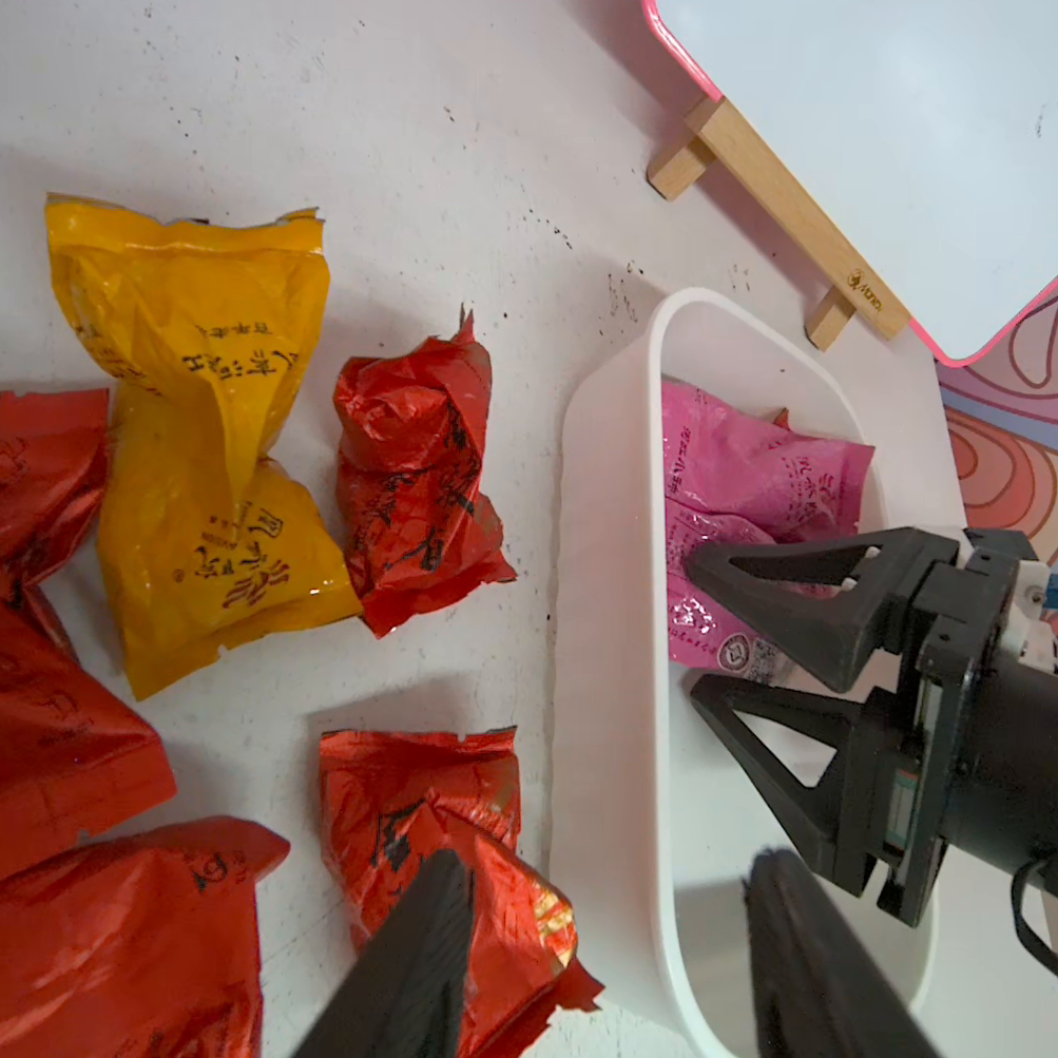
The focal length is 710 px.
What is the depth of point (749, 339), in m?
0.30
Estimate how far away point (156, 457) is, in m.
0.16
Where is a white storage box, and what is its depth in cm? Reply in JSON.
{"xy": [664, 827], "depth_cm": 19.5}
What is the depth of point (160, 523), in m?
0.15
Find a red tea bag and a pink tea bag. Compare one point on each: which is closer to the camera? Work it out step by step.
Red tea bag: pixel (418, 401), depth ≈ 19.2 cm
Pink tea bag: pixel (769, 476), depth ≈ 31.1 cm
Compare the depths: 19.2 < 31.1
Closer: red tea bag
